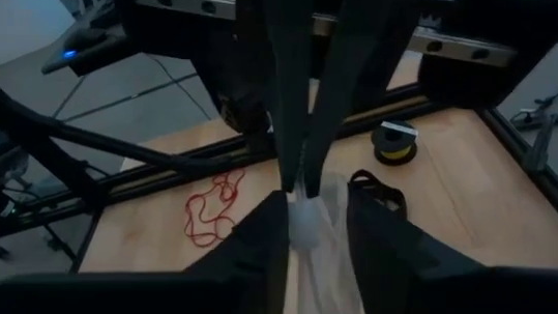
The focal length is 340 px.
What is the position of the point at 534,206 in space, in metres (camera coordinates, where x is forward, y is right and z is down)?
(0.408, 0.316, 0.061)

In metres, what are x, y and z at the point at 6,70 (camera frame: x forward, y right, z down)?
(4.518, -3.689, -1.165)

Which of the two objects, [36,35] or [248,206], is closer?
[248,206]

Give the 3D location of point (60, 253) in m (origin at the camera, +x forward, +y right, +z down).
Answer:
(1.740, -1.123, 0.494)

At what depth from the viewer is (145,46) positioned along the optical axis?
0.552 ft

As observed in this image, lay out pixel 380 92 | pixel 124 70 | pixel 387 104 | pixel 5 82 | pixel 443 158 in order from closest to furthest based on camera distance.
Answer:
pixel 380 92, pixel 443 158, pixel 387 104, pixel 124 70, pixel 5 82

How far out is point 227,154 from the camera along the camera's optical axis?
2.153 feet

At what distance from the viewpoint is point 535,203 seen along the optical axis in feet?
1.345

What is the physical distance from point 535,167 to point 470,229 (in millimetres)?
117

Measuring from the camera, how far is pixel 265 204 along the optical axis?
9.2cm

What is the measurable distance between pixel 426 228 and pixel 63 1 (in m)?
5.294

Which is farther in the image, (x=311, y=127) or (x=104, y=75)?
(x=104, y=75)

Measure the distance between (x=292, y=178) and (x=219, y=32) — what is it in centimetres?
9.8

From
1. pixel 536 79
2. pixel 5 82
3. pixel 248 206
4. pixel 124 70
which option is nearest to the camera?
pixel 248 206

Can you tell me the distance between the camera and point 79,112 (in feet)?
9.726

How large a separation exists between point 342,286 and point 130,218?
0.615 m

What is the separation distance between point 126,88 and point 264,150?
9.092 ft

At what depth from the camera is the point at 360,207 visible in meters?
0.088

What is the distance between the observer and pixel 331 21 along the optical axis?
144 millimetres

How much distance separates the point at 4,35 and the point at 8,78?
0.523m

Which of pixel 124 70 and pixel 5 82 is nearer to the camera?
pixel 124 70

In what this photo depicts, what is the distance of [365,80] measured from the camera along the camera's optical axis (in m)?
0.146

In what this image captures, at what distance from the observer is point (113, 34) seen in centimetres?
87.7
